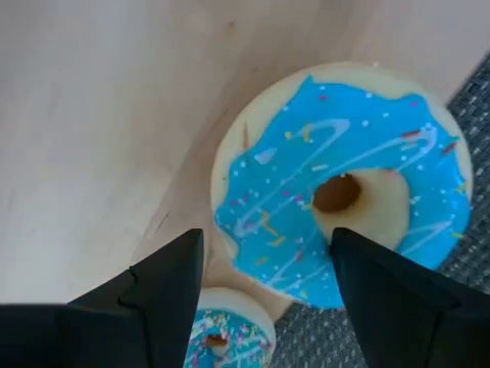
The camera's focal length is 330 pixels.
If the cyan-iced donut at pixel (345,194) were nudged slightly to the right in the image, would the gap between it and the smaller blue donut at pixel (223,335) in the photo shrink? -> no
After mirroring the image horizontally, which of the two has the smaller x coordinate, the cyan-iced donut at pixel (345,194) or the smaller blue donut at pixel (223,335)? -> the cyan-iced donut
